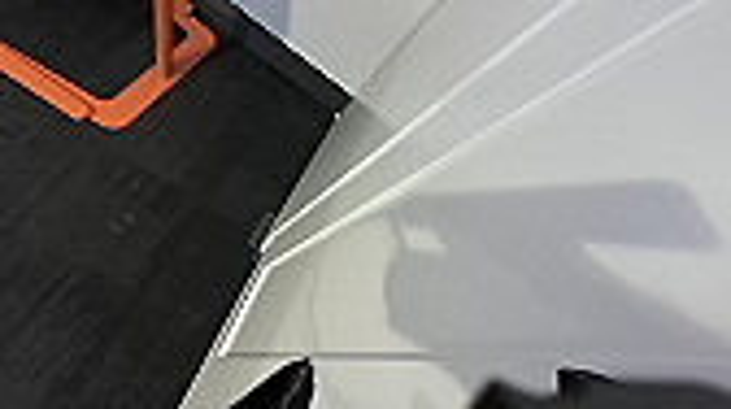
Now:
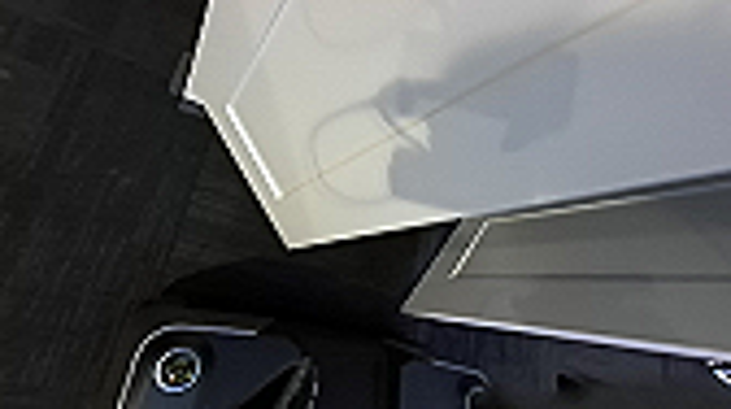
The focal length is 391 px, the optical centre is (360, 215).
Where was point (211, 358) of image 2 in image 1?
out of view
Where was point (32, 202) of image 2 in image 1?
[116, 329]
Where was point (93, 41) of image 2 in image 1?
[201, 198]
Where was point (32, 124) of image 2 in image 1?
[137, 261]
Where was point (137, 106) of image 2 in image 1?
[220, 254]
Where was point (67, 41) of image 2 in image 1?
[182, 197]
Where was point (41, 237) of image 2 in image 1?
[113, 362]
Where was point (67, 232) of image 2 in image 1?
[135, 361]
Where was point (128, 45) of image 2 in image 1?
[225, 204]
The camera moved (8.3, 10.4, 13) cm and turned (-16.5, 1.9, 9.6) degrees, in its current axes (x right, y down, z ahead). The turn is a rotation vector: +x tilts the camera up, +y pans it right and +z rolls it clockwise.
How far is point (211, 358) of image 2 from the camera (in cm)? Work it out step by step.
Match in image 1: out of view, so can't triangulate
Depth by eye: about 54.4 cm
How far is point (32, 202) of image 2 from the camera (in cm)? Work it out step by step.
Match in image 1: (116, 329)
Lens distortion: small
Without the rotation = (116, 329) rotated by (16.5, -1.9, -9.6) degrees = (124, 253)
Parallax in x = 124 - 32 = 92 px
Pixels from centre = 124 - 360 = -236 px
Depth = (focal length * move right - pixels from centre * move ahead) / parallax = (391 * 8.3 - (-236) * 13) / 92 = (3245.3 - (-3068)) / 92 = 6313.3 / 92 = 68.6 cm
